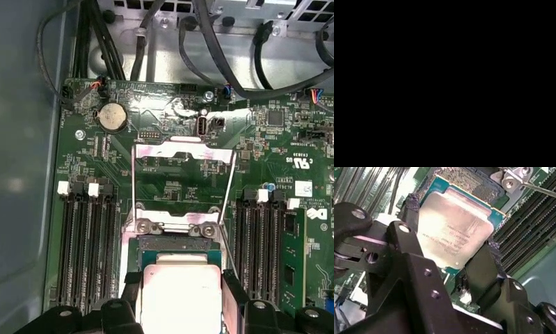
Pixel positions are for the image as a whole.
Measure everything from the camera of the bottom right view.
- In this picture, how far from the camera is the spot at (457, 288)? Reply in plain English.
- The spot at (457, 288) sits 21.6 centimetres from the camera.
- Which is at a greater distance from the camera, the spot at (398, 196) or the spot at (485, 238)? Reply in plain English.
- Seen from the camera, of the spot at (398, 196) and the spot at (485, 238) the further one is the spot at (398, 196).
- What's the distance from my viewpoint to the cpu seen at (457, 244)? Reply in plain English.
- In this image, the depth of the cpu seen at (457, 244) is roughly 15.1 centimetres.
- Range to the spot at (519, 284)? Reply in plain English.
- The spot at (519, 284) lies at roughly 12.7 centimetres from the camera.
